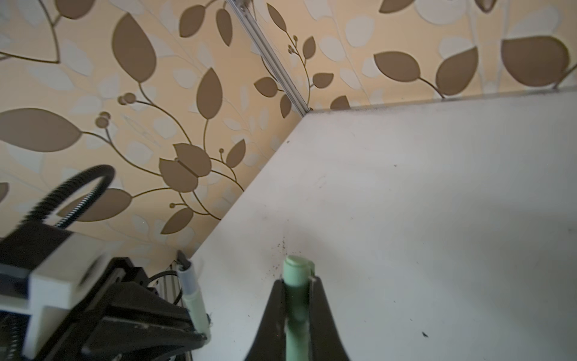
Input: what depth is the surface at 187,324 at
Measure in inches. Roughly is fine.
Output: It's about 7 inches away.
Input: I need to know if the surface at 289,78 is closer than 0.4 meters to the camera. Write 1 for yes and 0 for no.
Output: 0
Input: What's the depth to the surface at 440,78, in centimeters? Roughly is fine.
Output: The camera is 43 centimeters from the surface at 440,78.
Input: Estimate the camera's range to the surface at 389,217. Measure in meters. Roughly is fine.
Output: About 0.35 meters.
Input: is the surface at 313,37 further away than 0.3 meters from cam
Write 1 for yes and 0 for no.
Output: 1
